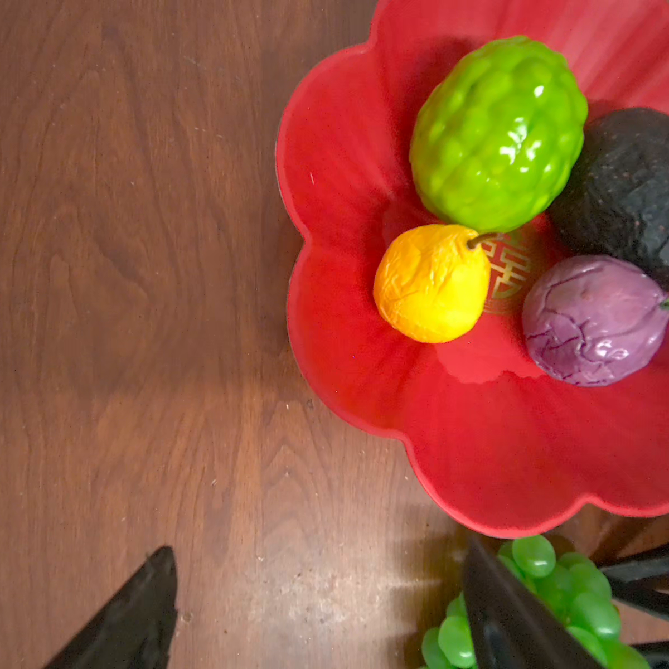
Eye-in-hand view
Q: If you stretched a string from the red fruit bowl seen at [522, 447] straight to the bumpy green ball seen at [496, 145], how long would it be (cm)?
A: 12.9 centimeters.
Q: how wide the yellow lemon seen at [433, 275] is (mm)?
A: 49 millimeters.
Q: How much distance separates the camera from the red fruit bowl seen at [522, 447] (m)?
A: 0.180 meters.
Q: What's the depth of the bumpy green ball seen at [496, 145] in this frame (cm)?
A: 15.9 centimeters.
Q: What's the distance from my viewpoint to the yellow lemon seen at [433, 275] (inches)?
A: 6.3 inches.
